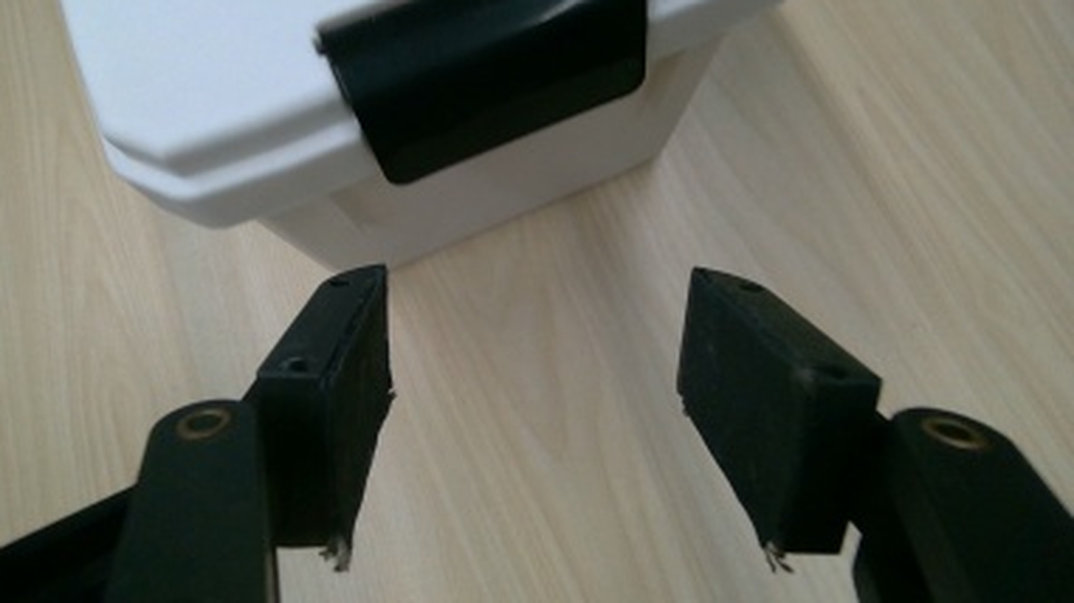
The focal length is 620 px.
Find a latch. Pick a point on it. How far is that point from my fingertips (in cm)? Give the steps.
Where the fingertips would meet: at (523, 300), depth ≈ 11.2 cm
Latch: at (491, 46), depth ≈ 12.8 cm
Ahead = object depth - fingertip depth = 12.8 - 11.2 = 1.6 cm
Right of the fingertips ≈ -0.5 cm
Down from the fingertips ≈ -5.2 cm
Total distance = √(ahead² + right² + down²) = √(1.6² + (-0.5)² + (-5.2)²) = 5.5 cm
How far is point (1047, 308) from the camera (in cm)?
24.5
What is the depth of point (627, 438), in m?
0.24
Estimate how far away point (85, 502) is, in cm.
25.3
